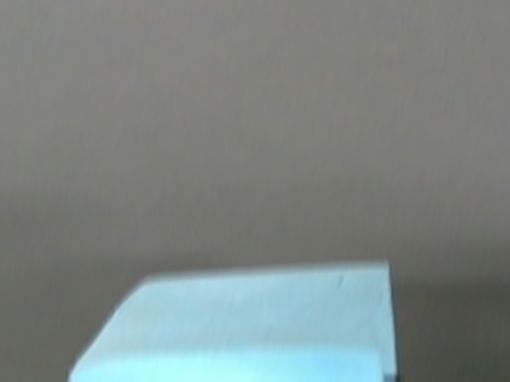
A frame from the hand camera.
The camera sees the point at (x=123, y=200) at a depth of 32.0 centimeters.
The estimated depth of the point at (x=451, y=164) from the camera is 30.1 centimeters.
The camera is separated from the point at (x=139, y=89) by 31.0 centimeters.
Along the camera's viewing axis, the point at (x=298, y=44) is 30.0 centimeters out.
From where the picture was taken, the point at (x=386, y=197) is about 30.6 centimeters away.
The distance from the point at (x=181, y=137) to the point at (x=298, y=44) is 6.2 centimeters.
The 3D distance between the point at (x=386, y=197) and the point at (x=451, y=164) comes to 3.0 centimeters.
